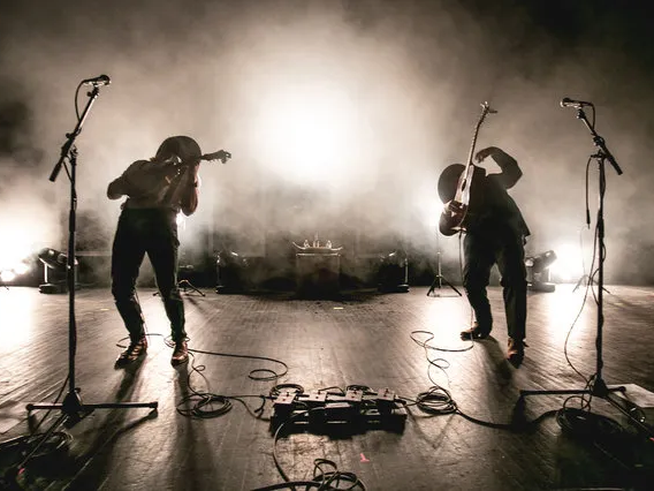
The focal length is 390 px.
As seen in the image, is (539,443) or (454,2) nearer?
(539,443)

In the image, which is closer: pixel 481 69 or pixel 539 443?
pixel 539 443

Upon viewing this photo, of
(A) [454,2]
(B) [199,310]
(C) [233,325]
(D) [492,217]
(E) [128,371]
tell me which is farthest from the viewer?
(A) [454,2]

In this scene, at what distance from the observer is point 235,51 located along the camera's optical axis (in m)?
7.50

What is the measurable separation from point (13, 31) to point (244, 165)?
4534 millimetres

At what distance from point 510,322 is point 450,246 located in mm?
6325

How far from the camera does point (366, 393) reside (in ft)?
7.25

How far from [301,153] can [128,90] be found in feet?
12.0

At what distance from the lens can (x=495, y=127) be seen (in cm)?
848

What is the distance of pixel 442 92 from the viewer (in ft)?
26.6

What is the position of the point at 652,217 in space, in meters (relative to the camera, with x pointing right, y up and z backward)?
(7.56, 0.66, -9.29)

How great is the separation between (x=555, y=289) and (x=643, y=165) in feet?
12.4

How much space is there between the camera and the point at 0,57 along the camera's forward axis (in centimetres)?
668

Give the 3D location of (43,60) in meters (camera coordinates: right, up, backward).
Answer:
(-5.07, 3.30, -6.73)

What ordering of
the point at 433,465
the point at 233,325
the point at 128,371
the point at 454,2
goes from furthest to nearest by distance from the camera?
the point at 454,2 > the point at 233,325 > the point at 128,371 > the point at 433,465

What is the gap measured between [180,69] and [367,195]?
4.69m

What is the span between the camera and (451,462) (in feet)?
5.45

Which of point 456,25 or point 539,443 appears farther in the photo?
point 456,25

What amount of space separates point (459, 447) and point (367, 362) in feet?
4.39

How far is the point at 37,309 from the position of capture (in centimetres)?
552

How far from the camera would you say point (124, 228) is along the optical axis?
292 cm

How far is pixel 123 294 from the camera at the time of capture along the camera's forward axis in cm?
296

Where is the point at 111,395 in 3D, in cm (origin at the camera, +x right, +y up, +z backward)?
(-133, -92, -233)
